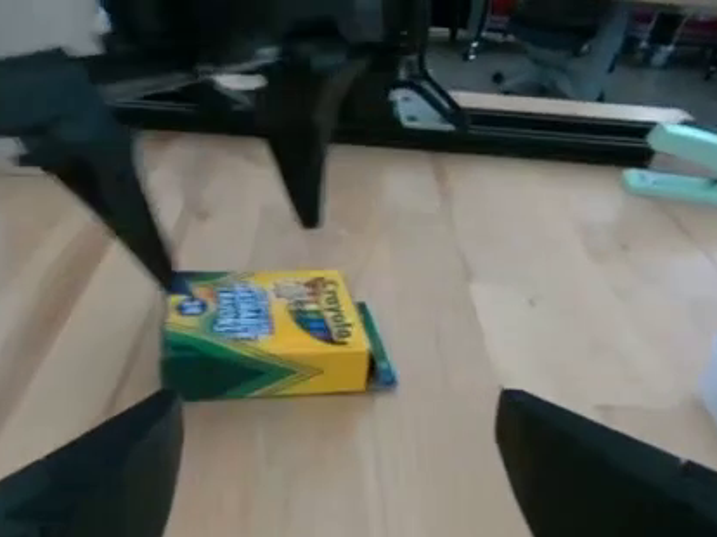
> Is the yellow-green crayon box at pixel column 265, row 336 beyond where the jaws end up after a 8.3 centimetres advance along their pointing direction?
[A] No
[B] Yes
B
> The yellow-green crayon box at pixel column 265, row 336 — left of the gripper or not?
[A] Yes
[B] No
A
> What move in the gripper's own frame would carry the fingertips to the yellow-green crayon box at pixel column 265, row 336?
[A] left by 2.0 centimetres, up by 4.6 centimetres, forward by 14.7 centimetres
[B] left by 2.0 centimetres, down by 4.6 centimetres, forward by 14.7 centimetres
B
